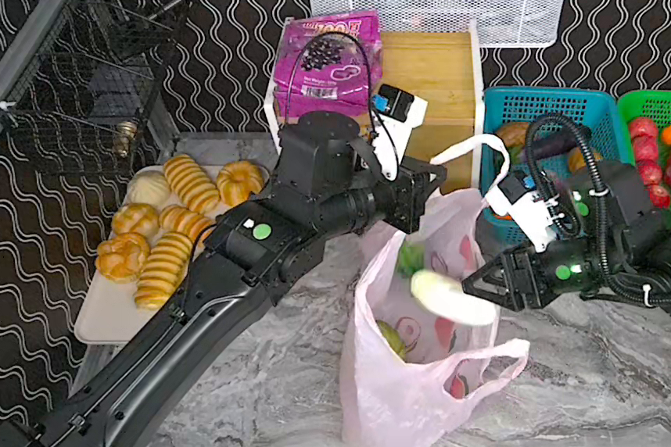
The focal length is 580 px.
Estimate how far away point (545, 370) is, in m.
0.91
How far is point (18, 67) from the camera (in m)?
0.76
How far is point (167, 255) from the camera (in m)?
1.00
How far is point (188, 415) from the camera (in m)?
0.87
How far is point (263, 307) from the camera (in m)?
0.50
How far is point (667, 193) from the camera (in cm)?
107.1
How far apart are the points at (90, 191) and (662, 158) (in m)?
1.06
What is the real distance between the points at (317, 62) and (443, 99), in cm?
18.0
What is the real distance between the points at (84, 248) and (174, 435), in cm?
35.3
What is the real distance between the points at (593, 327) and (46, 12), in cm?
96.0
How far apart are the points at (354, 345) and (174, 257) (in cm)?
46.1
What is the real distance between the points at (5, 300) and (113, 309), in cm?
20.7
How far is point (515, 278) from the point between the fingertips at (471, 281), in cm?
8.8
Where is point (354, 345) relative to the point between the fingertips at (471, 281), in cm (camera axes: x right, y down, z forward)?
-14.1, 7.8, 0.6
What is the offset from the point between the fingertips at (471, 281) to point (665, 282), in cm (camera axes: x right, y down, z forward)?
14.8, -2.7, -19.3
